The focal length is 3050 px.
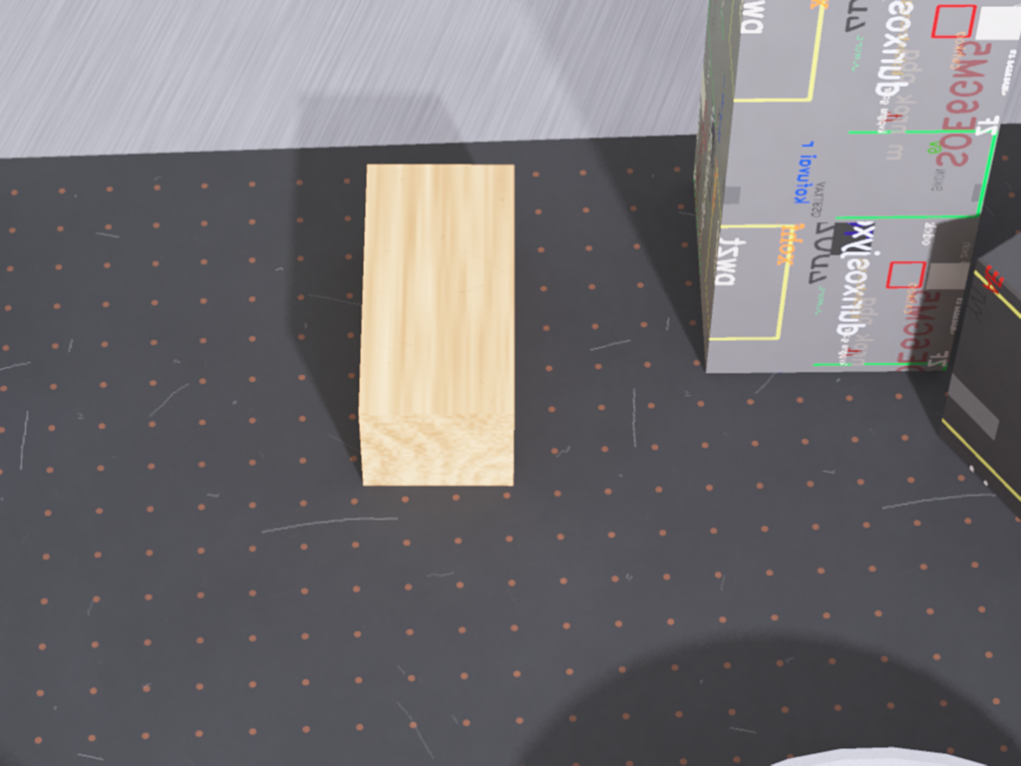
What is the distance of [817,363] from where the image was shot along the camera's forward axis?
2.914 feet

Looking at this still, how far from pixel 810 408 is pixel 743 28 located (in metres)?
0.156

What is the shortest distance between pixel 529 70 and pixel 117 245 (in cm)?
14.2

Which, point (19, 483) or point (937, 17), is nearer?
point (937, 17)

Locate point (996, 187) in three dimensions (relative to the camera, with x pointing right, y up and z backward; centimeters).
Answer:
(14.8, 6.0, -93.2)

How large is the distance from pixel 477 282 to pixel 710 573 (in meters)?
0.105

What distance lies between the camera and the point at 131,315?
0.903 metres

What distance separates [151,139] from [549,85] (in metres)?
0.125

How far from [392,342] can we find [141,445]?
8.2cm

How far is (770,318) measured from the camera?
869 millimetres

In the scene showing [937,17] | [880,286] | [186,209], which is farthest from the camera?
[186,209]

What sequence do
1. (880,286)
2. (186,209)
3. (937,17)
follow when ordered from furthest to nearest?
(186,209)
(880,286)
(937,17)

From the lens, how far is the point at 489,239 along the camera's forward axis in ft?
2.864

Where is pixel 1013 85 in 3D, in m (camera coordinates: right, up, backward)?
(0.157, 0.093, -0.955)

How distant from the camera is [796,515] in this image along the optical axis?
86.5cm

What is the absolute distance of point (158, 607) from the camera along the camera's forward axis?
84.7 centimetres

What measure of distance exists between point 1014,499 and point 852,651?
66 mm

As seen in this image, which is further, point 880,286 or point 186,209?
point 186,209

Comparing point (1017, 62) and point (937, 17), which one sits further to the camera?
point (1017, 62)

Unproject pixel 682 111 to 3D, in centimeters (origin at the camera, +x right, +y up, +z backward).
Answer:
(5.3, 8.4, -94.8)

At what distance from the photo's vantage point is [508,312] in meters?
0.859

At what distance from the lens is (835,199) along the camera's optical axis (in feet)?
2.704

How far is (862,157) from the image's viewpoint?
809 mm
